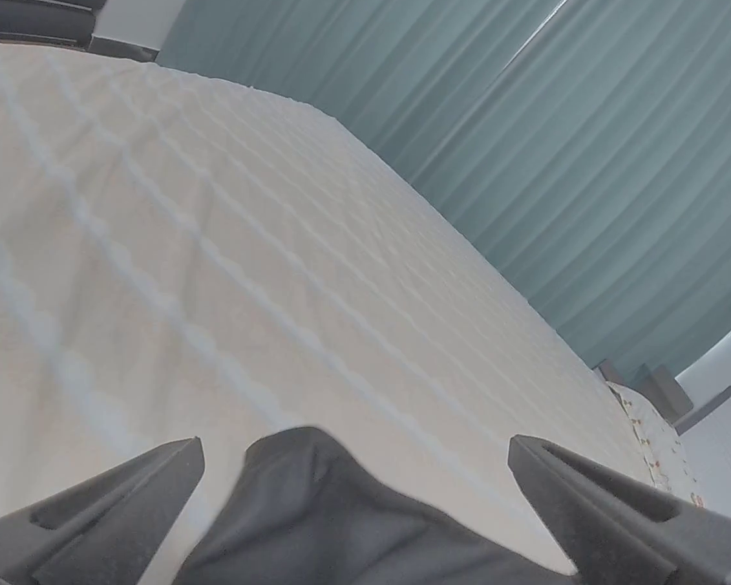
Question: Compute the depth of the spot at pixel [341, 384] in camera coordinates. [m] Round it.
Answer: 0.26 meters

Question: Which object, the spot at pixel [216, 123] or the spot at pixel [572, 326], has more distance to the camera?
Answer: The spot at pixel [572, 326]

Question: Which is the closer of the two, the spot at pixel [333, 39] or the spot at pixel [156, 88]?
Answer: The spot at pixel [156, 88]

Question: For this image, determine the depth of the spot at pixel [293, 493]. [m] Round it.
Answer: 0.15 meters

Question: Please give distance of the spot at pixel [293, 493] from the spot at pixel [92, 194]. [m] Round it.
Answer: 0.25 meters

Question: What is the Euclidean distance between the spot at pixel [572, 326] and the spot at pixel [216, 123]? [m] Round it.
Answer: 1.58 meters

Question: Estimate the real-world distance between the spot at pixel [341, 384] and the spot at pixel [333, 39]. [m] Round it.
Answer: 1.57 meters

